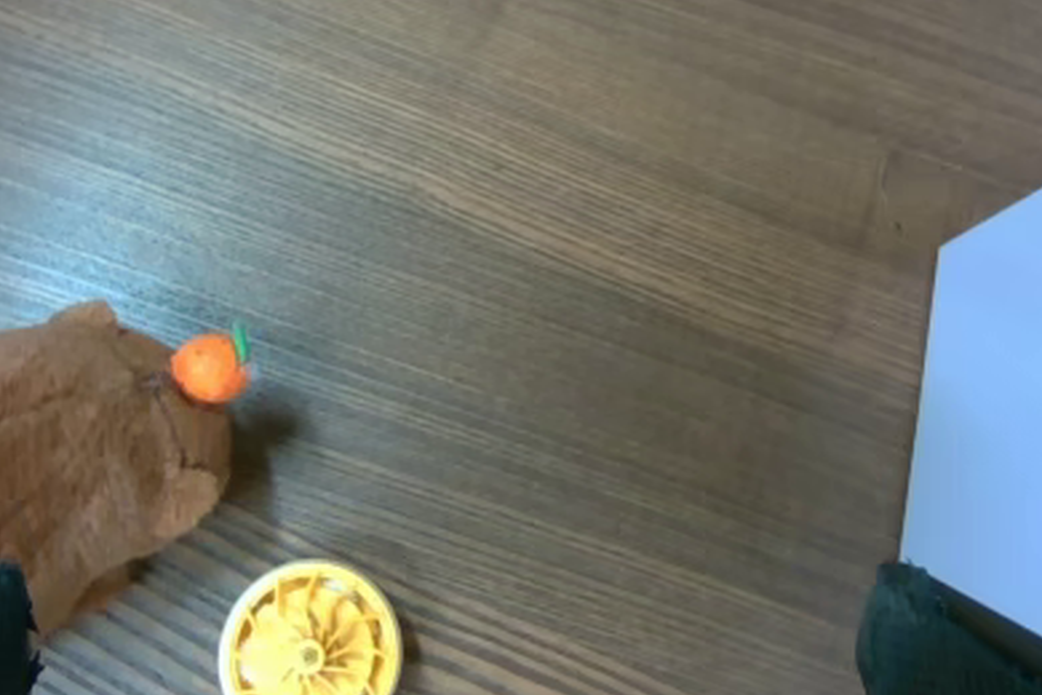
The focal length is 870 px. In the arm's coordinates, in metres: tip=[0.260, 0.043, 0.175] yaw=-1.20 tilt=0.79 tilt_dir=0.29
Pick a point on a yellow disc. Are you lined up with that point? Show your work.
Yellow disc: pixel (308, 653)
Spot straight below the gripper: (397, 600)
Gap right in the image ≈ -0.025 m
Gap up in the image ≈ -0.014 m
Image right, in the arm's axes = (cos(yaw), sin(yaw)) = (cos(-1.20), sin(-1.20)) = (0.362, -0.932)
Image up, in the arm's axes = (-sin(yaw), cos(yaw)) = (0.932, 0.362)
Move = gap right × image right + gap up × image up = -0.025 × (0.362, -0.932) + (-0.014) × (0.932, 0.362) = (-0.022, 0.018) m
New position = tip + move = (0.260, 0.043) + (-0.022, 0.018) = (0.238, 0.061) m
Distance to move = √((-0.022)² + 0.018²) = 0.028 m
Lined up (within 0.02 m)? 0.028 ≥ 0.02, so no
